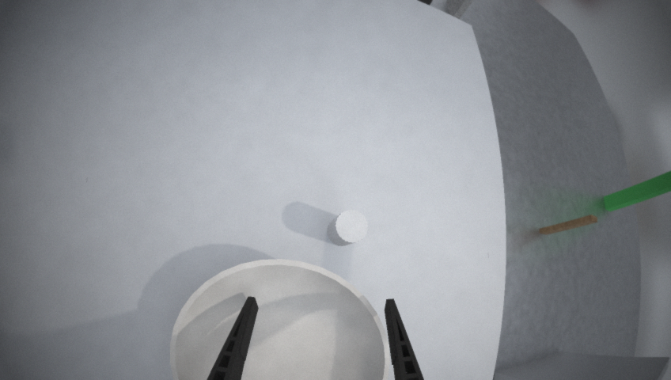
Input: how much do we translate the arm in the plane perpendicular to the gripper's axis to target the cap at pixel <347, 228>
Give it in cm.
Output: right: 1.5 / up: 2.9
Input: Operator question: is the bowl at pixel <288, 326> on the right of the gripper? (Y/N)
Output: N
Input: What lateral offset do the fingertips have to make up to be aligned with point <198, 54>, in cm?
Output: left: 10.5
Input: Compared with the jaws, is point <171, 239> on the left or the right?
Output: left
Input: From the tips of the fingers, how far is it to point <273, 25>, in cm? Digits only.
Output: 22.6
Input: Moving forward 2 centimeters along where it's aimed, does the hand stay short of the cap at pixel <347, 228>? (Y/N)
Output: Y
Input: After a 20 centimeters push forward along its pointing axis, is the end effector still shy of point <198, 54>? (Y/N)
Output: N
